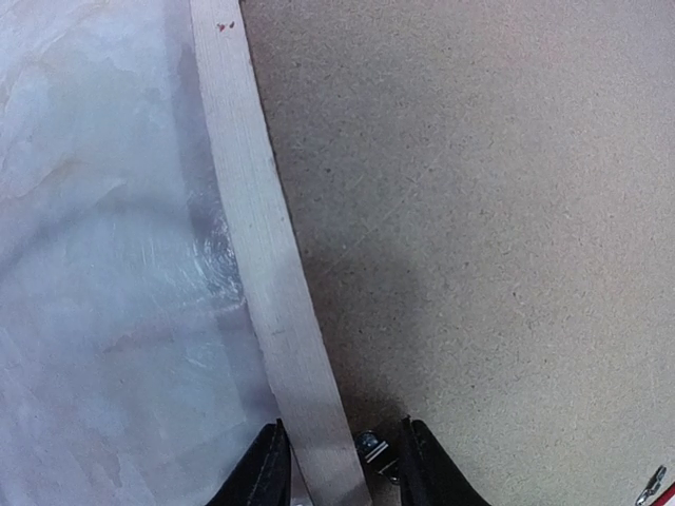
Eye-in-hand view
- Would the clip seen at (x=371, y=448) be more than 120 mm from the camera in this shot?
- no
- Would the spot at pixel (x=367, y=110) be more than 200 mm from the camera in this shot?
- no
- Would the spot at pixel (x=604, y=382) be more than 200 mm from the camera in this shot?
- no
